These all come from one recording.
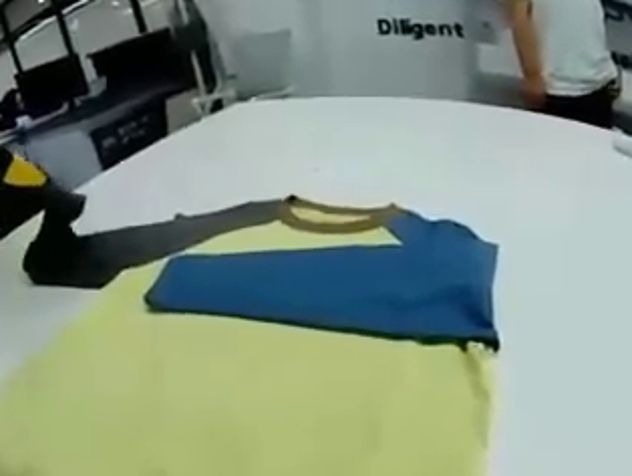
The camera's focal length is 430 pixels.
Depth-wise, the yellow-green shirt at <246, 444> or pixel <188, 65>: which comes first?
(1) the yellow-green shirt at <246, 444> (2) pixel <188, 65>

1

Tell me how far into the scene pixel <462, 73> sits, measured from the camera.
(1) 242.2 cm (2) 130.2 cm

1

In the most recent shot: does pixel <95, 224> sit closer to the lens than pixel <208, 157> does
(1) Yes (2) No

1

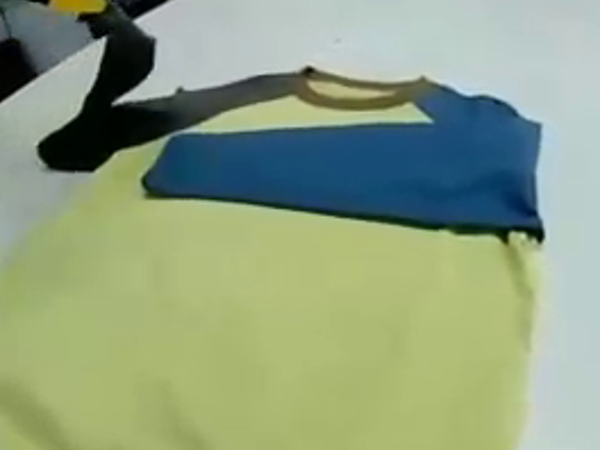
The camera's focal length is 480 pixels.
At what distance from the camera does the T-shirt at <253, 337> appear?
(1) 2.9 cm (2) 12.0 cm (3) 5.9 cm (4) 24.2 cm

4

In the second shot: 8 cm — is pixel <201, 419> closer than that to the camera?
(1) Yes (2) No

2

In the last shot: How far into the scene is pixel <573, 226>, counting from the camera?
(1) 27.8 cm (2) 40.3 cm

1

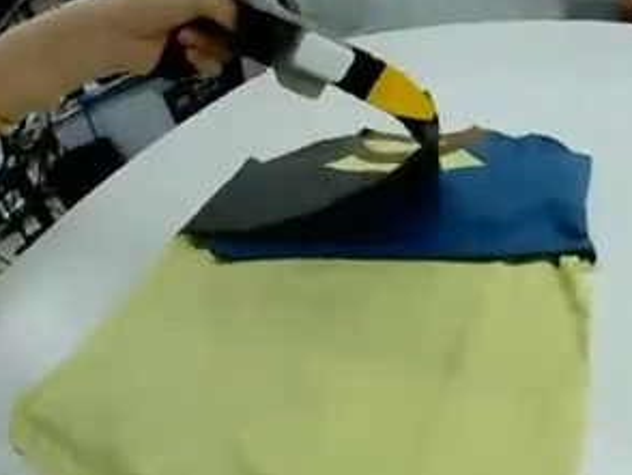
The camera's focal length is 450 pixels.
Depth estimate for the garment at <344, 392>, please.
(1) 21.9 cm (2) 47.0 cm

1

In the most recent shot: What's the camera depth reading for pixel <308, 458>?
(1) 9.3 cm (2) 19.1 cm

2

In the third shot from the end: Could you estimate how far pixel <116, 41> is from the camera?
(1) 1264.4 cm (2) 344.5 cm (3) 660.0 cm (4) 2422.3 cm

2

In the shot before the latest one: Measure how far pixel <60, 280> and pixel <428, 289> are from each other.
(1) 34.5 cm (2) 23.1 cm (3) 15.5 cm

2

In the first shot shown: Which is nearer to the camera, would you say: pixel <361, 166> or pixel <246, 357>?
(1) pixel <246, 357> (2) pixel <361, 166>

1

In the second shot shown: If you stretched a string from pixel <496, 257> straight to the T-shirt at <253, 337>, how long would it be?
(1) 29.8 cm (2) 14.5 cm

2

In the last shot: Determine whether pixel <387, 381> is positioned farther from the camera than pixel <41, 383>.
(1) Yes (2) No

2

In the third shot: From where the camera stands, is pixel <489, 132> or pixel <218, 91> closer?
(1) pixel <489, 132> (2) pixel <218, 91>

1

